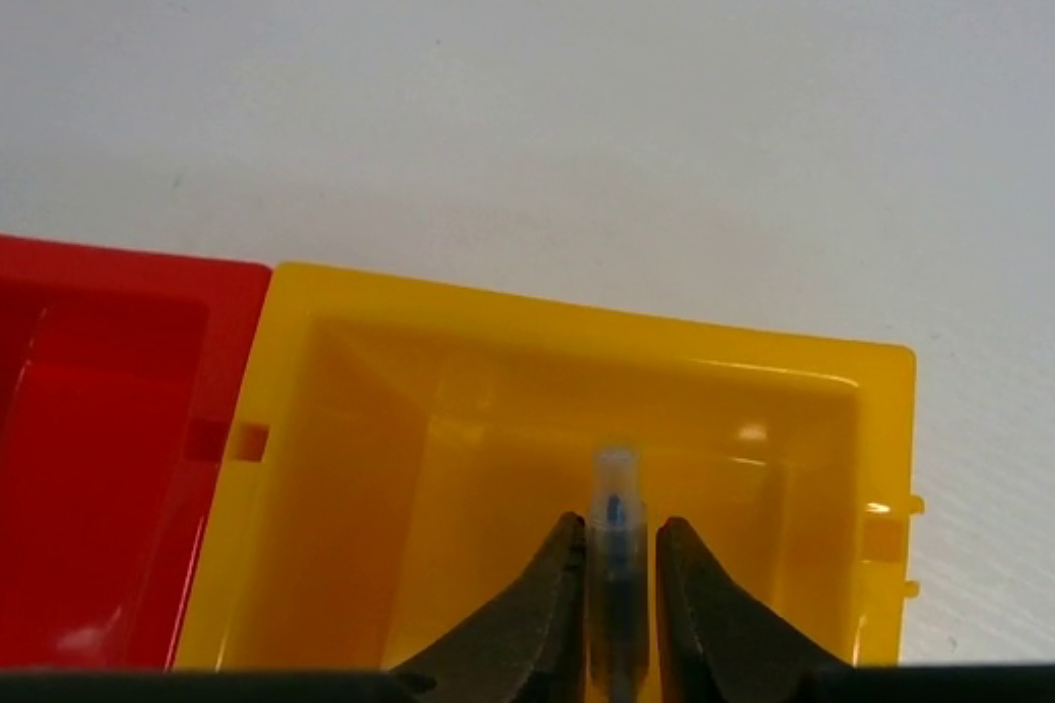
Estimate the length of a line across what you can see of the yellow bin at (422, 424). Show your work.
Real span ≈ 11.8 cm
Edge pixels: (223, 466), (909, 466)
Apparent span = 909 - 223 = 686 px
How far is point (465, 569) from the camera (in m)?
0.207
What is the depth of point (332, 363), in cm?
15.1
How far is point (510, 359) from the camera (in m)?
0.157
